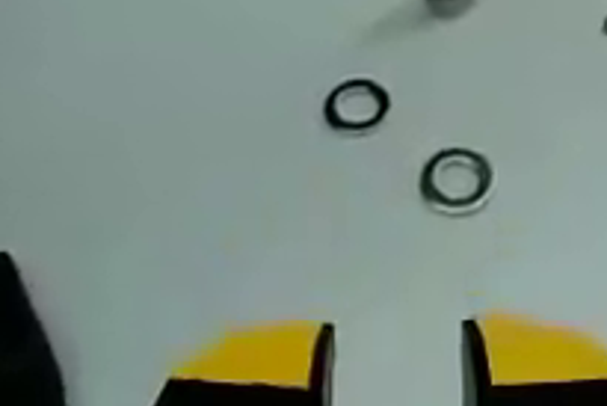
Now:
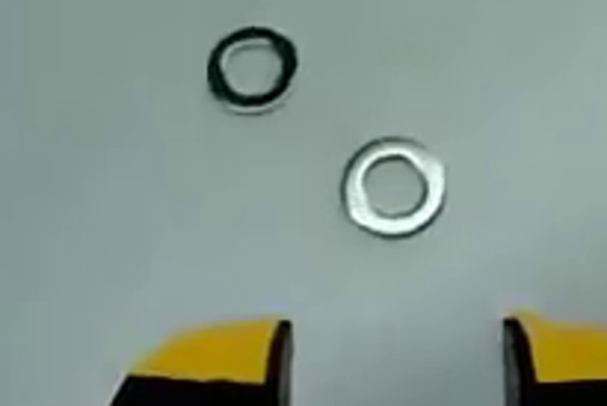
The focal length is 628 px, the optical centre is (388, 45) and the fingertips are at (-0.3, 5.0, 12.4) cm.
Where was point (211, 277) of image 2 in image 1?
[319, 247]
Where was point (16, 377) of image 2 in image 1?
[154, 326]
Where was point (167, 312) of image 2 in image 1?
[279, 285]
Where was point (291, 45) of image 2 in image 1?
[384, 91]
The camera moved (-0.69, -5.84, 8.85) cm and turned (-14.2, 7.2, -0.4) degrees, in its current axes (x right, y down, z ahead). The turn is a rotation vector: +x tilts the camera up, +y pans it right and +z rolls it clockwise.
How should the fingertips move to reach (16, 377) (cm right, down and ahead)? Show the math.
Same point in image 1: (154, 326)
Lens distortion: too large to triangulate
Estimated depth ≈ 17.6 cm
Right of the camera ≈ -13.6 cm
Down from the camera ≈ 12.1 cm
From the fingertips = (right, down, depth) − fingertips = (-13.6, 12.1, 17.6) − (-0.3, 5.0, 12.4) = (-13.3, 7.1, 5.2) cm
Would closing now pinch that exact spot? no
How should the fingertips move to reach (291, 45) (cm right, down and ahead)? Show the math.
Same point in image 1: (384, 91)
Lens distortion: small
With the camera's turn undone = (384, 91) rotated by (14.2, -7.2, 0.4) degrees = (304, -67)
Disparity in y = -67 − 45 = -112 px
Pixels from centre = -67 − 45 = -112 px
Depth = (focal length × move down − pixels from centre × move ahead) ÷ disparity = (628 × (-5.84) − (-112) × 8.85) ÷ (-112) = (-3667.52 − (-991.2)) ÷ (-112) = -2676.32 ÷ (-112) = 23.9 cm
Right of the camera = (x − centre x) × depth ÷ focal length = (291 − 388) × 23.9 ÷ 628 = -3.7 cm
Down from the camera = (y − centre y) × depth ÷ focal length = (45 − 45) × 23.9 ÷ 628 = 0.0 cm
From the fingertips = (right, down, depth) − fingertips = (-3.7, 0.0, 23.9) − (-0.3, 5.0, 12.4) = (-3.4, -5.0, 11.5) cm
Would closing now pinch that exact spot? no
